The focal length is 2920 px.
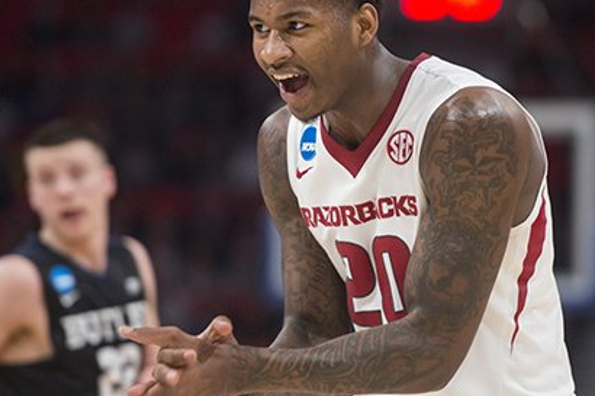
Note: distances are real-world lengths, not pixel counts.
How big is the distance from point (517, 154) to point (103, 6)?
69.2 feet

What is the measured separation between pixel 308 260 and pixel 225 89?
1852 cm

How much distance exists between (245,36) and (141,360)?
17175 mm

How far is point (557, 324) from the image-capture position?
6763 mm

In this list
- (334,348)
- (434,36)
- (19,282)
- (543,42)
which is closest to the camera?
(334,348)

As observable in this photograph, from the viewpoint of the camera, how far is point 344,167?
672 cm

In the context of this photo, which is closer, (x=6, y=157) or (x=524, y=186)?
(x=524, y=186)

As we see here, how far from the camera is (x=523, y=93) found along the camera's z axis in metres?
25.0

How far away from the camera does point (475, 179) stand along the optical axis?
19.9 feet

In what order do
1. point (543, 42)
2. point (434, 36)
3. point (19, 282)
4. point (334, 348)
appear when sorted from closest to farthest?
point (334, 348), point (19, 282), point (434, 36), point (543, 42)

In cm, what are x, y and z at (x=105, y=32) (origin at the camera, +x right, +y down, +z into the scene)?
(-176, -151, 2671)

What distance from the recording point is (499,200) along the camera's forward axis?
608cm

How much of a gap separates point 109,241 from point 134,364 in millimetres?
797

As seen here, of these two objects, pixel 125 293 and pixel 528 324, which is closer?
pixel 528 324

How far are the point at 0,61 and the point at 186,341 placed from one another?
1992 cm

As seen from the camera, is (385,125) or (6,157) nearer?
(385,125)

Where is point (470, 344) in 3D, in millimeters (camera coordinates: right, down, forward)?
(364, 308, 6144)

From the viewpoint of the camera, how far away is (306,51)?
20.5 feet

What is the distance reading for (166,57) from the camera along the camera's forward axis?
2629cm

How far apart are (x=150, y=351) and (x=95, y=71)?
1559cm

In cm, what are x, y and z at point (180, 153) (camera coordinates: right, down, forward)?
(-98, -38, 2460)

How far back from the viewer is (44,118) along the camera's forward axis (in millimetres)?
24835

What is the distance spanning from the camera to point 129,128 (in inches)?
979
